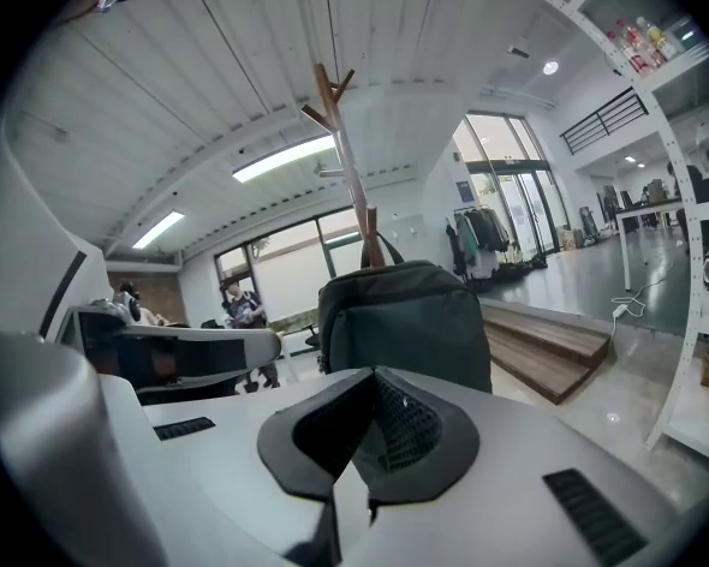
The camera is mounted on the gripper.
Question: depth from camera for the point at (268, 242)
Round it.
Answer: ~12 feet.

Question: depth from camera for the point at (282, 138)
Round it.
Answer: ~6 feet.

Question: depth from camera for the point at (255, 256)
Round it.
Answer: ~12 feet.

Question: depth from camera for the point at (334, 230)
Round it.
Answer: ~12 feet.

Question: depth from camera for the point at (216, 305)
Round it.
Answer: ~12 feet.

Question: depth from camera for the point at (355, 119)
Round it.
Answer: ~5 feet.

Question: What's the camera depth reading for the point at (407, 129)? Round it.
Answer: ~6 feet.

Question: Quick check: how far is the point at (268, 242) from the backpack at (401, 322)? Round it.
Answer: ~13 feet.

